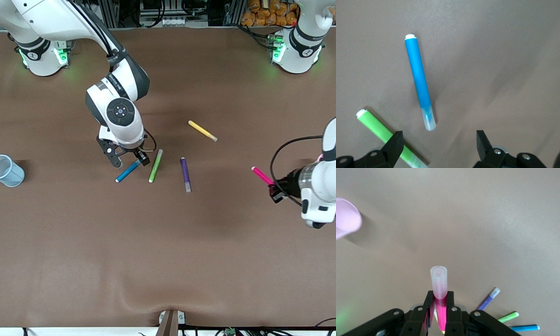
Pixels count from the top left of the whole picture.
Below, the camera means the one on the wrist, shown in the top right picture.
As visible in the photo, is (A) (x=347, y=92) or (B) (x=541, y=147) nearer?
(A) (x=347, y=92)

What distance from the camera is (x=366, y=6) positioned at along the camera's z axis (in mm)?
168

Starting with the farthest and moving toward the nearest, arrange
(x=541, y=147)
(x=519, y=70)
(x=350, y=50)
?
(x=541, y=147), (x=519, y=70), (x=350, y=50)

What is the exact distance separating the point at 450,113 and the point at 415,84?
0.227 ft

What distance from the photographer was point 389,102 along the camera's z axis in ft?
0.62

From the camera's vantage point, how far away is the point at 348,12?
0.547 ft

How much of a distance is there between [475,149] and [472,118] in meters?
0.06

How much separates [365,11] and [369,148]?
7.41 inches

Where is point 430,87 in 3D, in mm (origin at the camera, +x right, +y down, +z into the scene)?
(-26, 4, 193)

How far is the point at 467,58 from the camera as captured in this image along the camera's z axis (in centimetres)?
19.1

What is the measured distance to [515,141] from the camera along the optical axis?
22.2 centimetres

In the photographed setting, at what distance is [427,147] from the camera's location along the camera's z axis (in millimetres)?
207

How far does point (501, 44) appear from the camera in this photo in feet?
0.63

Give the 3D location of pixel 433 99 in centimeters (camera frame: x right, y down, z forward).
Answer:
(-2.2, 2.2, 19.6)

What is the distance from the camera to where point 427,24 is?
179mm

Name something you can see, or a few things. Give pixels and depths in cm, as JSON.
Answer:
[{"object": "blue marker", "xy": [419, 81], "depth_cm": 17.4}]

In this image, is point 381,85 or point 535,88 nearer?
point 381,85

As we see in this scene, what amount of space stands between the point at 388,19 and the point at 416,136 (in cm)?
16.6
